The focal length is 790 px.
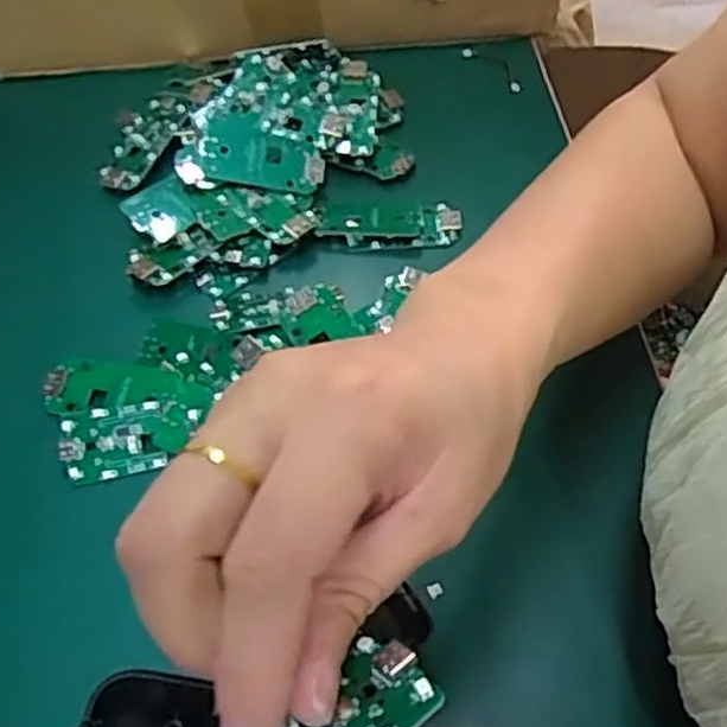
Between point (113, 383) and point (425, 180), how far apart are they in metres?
0.206

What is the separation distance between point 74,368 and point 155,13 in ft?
0.800

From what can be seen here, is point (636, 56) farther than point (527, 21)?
Yes

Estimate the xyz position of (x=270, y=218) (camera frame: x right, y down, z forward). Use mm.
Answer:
(-47, -75, 441)

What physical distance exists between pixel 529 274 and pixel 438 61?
34.1cm

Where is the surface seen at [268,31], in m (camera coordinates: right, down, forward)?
(-0.056, -0.205, 0.530)

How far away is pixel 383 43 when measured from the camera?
531 millimetres

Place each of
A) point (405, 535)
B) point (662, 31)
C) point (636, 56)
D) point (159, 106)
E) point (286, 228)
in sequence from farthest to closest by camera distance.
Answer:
point (662, 31) → point (636, 56) → point (159, 106) → point (286, 228) → point (405, 535)

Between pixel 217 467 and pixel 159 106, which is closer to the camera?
pixel 217 467

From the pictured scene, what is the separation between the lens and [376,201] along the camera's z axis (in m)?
0.455

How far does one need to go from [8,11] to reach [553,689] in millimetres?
464

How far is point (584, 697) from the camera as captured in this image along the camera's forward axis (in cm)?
30.0

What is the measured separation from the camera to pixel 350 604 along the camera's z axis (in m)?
0.174

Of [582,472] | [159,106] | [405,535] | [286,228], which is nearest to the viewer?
[405,535]

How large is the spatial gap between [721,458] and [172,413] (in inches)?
9.79

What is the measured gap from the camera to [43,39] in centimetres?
50.9

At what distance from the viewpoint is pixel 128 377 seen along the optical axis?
1.256 ft

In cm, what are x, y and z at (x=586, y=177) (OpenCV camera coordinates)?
(8.5, -7.0, 30.1)

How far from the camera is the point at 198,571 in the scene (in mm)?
162

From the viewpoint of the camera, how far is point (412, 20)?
0.519m

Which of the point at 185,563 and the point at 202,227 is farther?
the point at 202,227

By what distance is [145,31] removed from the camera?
0.519m
